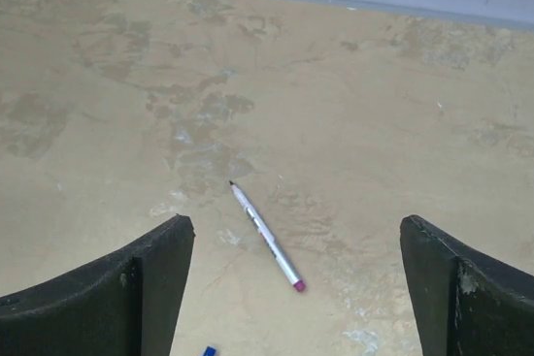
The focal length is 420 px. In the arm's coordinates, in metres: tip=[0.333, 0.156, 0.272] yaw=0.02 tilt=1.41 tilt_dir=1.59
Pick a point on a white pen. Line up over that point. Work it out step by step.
White pen: at (282, 259)
Going straight down, the gripper lands at: (303, 339)
Gap right in the picture: about -0.020 m
Gap up in the picture: about 0.071 m
Picture right, in the arm's axes = (cos(yaw), sin(yaw)) = (cos(0.02), sin(0.02)) = (1.000, 0.020)
Picture up, in the arm's axes = (-sin(yaw), cos(yaw)) = (-0.020, 1.000)
Move = gap right * picture right + gap up * picture up = -0.020 * (1.000, 0.020) + 0.071 * (-0.020, 1.000) = (-0.021, 0.071) m
Goal = tip + move = (0.333, 0.156) + (-0.021, 0.071) = (0.312, 0.227) m
Length of the move = sqrt((-0.021)^2 + 0.071^2) = 0.074 m
Lined up to begin with (within 0.02 m)? 0.074 >= 0.02, so no
